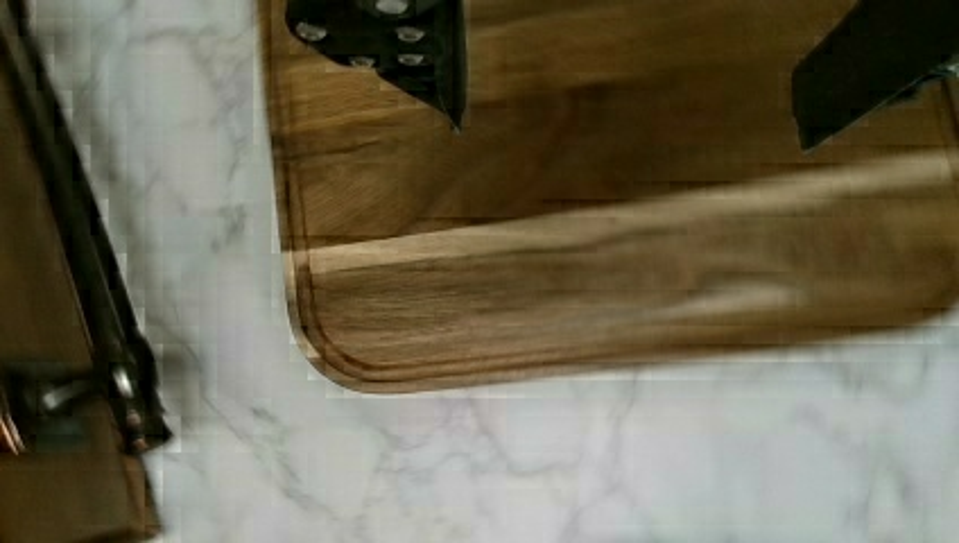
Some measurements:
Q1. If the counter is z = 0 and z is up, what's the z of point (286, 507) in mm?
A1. 0 millimeters

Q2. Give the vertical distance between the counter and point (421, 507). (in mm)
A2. 0 millimeters

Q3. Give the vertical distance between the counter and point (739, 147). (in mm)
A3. 16 millimeters

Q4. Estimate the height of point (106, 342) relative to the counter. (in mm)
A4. 79 millimeters

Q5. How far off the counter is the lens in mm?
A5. 407 millimeters

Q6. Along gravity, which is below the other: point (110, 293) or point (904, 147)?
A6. point (904, 147)

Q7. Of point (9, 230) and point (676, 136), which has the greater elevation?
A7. point (9, 230)

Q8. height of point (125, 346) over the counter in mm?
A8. 78 millimeters

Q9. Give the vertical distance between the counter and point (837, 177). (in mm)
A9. 16 millimeters

